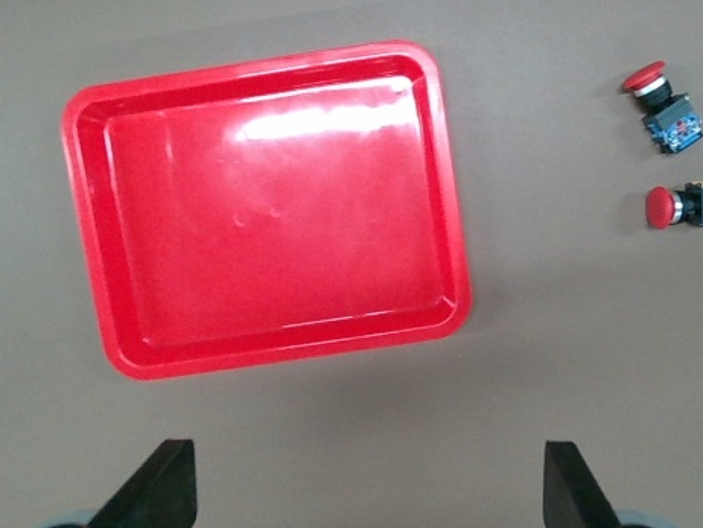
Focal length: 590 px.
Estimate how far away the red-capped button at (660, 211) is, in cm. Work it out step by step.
True size ~ 3.7 cm
Edges: (660, 187), (660, 229)
Size in the image = 229 - 187 = 42 px
Distance from the camera = focal length * true size / size in the image = 590 * 3.7 / 42 = 52.0 cm
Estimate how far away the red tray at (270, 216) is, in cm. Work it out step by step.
True size ~ 32.9 cm
Edges: (83, 239), (454, 183)
Size in the image = sqrt((454 - 83)**2 + (239 - 183)**2) = 375 px
Distance from the camera = focal length * true size / size in the image = 590 * 32.9 / 375 = 51.8 cm
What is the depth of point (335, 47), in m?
0.53
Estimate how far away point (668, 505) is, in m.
0.57
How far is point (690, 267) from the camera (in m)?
0.55
